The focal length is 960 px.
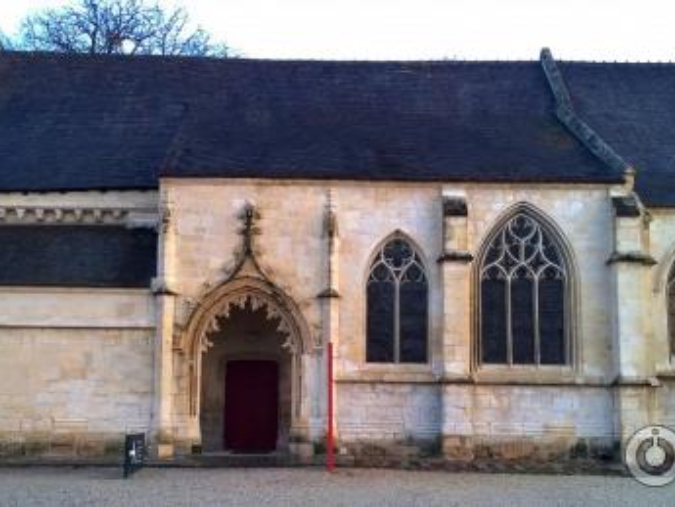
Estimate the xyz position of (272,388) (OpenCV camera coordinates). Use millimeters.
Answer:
(-1505, 3146, 22427)

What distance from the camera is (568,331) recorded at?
21.0 metres

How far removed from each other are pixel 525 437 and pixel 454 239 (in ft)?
14.5

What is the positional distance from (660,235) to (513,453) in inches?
248

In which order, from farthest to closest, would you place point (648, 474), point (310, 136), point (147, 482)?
point (310, 136)
point (648, 474)
point (147, 482)

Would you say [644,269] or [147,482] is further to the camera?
[644,269]

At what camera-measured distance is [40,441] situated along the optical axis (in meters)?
19.9

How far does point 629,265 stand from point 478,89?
7.34m

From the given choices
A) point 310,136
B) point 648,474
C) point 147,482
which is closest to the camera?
point 147,482

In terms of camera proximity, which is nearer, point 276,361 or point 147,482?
point 147,482

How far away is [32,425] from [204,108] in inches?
358

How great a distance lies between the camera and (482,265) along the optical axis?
2129 centimetres

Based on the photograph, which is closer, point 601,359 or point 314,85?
point 601,359

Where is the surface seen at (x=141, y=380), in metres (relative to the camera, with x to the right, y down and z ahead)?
(-4.10, 2.66, 20.13)

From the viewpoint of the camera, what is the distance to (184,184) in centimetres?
2095

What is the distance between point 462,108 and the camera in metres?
24.7

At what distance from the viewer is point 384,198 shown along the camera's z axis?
69.9ft

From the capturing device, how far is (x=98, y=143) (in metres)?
24.5

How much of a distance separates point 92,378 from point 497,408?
8.56 m

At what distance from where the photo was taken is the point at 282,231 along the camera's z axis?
21008 millimetres

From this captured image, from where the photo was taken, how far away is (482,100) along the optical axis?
82.4ft

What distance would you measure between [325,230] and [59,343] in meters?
6.12

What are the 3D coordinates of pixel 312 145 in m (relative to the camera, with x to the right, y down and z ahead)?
(-0.59, -2.51, 22.45)
